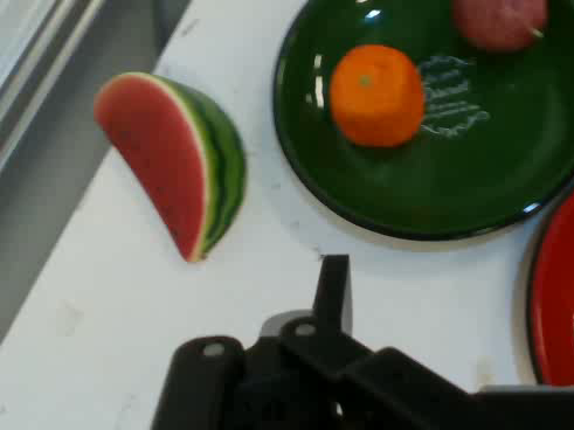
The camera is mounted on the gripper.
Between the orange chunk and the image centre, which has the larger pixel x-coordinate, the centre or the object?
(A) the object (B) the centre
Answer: (A) the object
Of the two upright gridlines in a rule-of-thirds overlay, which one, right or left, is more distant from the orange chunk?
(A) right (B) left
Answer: (B) left
